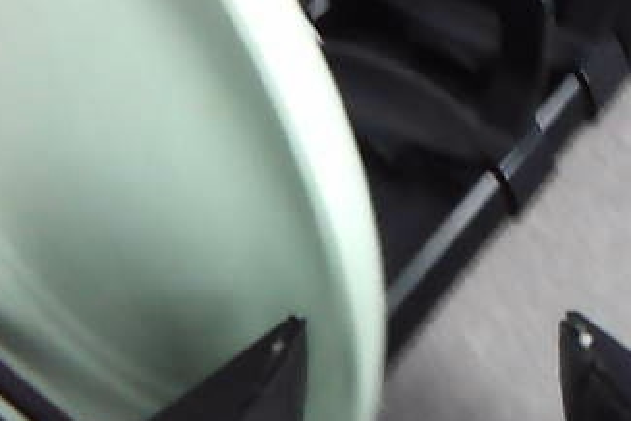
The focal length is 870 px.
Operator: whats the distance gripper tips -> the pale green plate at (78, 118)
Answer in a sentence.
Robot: Measured at the fingertips, my distance to the pale green plate at (78, 118) is 0.092 metres.
